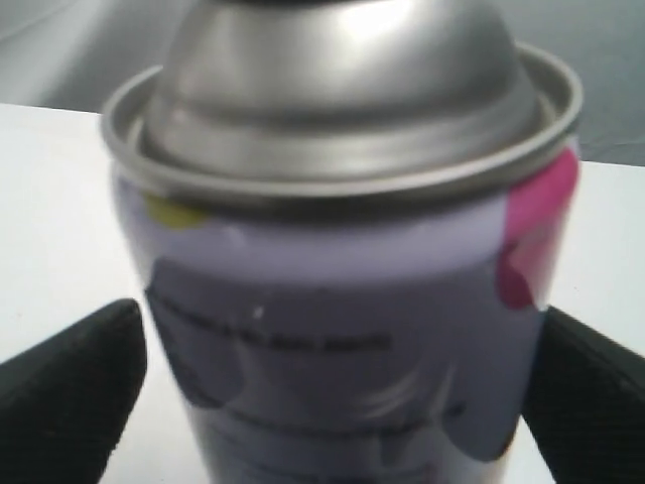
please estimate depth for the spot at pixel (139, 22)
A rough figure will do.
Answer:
around 64cm
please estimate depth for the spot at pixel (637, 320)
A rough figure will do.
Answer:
around 20cm
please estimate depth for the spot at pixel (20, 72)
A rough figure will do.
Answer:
around 73cm
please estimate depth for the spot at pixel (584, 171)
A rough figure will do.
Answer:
around 30cm
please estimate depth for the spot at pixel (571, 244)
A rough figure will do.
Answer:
around 24cm
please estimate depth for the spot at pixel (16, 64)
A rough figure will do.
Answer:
around 73cm
